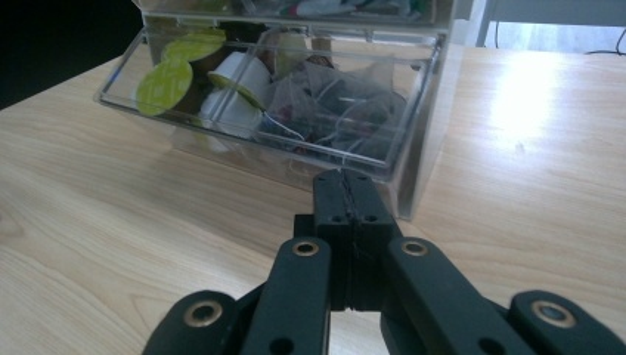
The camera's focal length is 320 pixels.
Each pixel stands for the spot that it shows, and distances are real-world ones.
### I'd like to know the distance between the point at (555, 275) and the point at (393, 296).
188 millimeters.

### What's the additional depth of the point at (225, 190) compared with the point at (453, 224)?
54 millimeters.

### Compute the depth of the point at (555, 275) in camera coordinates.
198 millimeters.

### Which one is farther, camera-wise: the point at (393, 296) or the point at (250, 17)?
The point at (250, 17).

